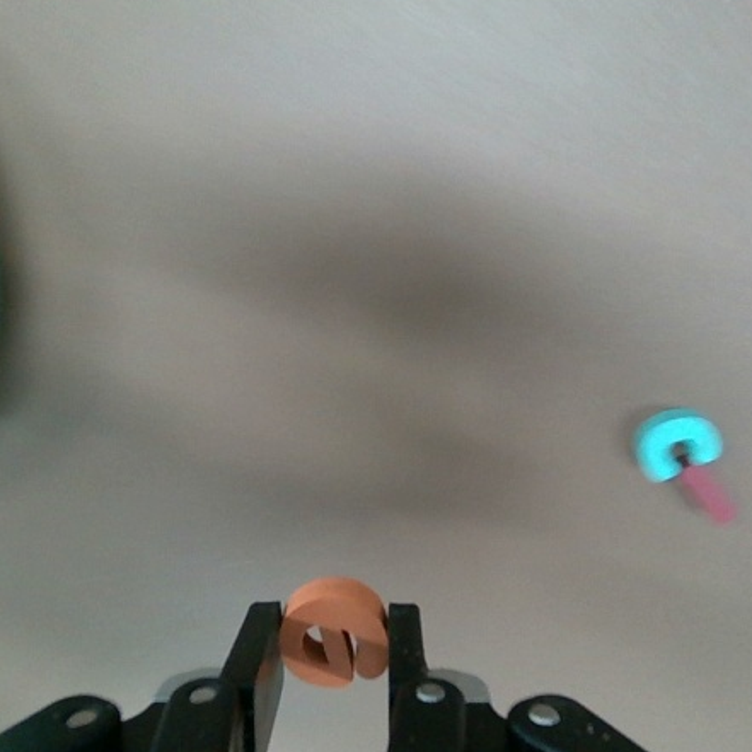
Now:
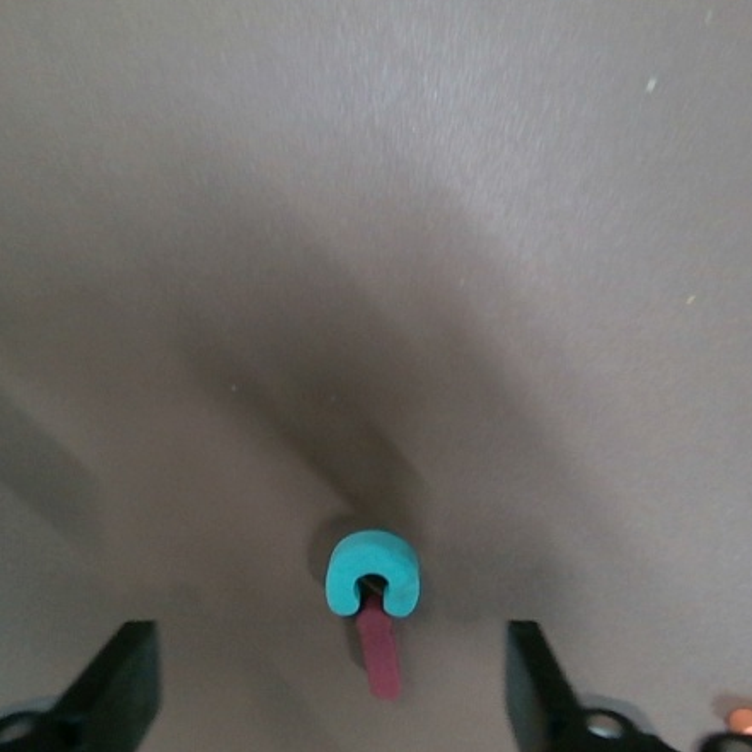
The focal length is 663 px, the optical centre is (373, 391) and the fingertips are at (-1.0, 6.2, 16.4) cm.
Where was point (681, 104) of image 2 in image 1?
out of view
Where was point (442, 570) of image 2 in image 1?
[723, 416]
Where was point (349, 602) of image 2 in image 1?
[668, 468]
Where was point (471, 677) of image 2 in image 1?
out of view
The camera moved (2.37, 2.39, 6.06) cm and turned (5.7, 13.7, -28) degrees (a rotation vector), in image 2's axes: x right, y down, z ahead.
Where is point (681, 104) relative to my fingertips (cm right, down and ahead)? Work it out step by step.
Same point in image 1: out of view, so can't triangulate
Depth ≈ 14.5 cm
Right of the camera = (x - centre x) * depth / focal length = (681 - 373) * 14.5 / 663 = 6.7 cm
Down from the camera = (y - centre y) * depth / focal length = (104 - 391) * 14.5 / 663 = -6.3 cm
From the fingertips = (right, down, depth) - fingertips = (6.7, -6.3, 14.5) - (-1.0, 6.2, 16.4) = (7.7, -12.5, -1.9) cm
If I closed now, would that point be between the fingertips? no
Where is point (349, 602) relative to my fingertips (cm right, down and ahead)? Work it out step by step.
Same point in image 1: (668, 468)
Lens distortion: small
With the camera's turn undone = (668, 468) rotated by (-5.7, -13.7, 28) degrees = (422, 615)
Parallax in x = 422 - 349 = 73 px
Pixels from centre = 422 - 373 = 49 px
Depth = (focal length * move right - pixels from centre * move ahead) / parallax = (663 * 2.37 - 49 * 6.06) / 73 = (1571.31 - 296.94) / 73 = 1274.37 / 73 = 17.5 cm
Right of the camera = (x - centre x) * depth / focal length = (349 - 373) * 17.5 / 663 = -0.6 cm
Down from the camera = (y - centre y) * depth / focal length = (602 - 391) * 17.5 / 663 = 5.6 cm
From the fingertips = (right, down, depth) - fingertips = (-0.6, 5.6, 17.5) - (-1.0, 6.2, 16.4) = (0.4, -0.6, 1.1) cm
If I closed now, would that point be between the fingertips? maybe
